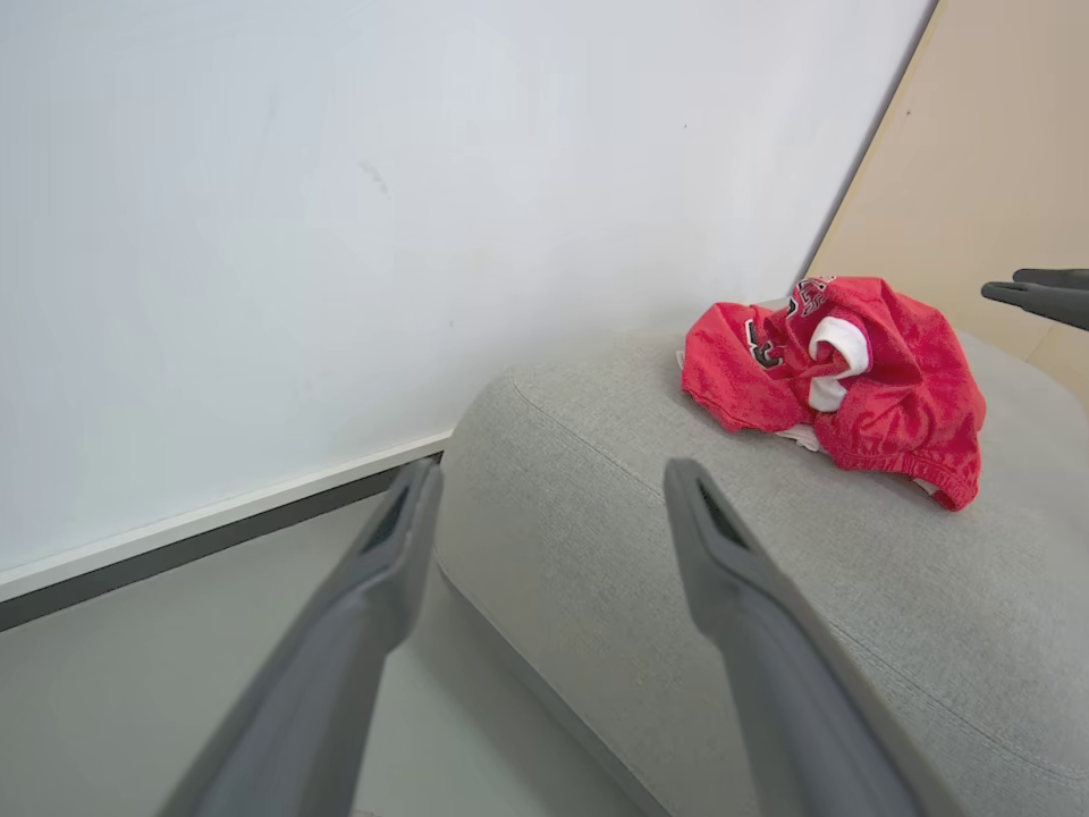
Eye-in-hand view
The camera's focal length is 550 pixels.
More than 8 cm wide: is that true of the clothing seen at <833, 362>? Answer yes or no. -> yes
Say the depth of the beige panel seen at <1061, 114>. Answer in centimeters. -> about 111.2 cm
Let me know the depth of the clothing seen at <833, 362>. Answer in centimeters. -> about 42.9 cm
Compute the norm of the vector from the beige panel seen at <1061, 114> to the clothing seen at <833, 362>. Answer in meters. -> about 1.279 m
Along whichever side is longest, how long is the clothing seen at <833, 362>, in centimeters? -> about 23.2 cm
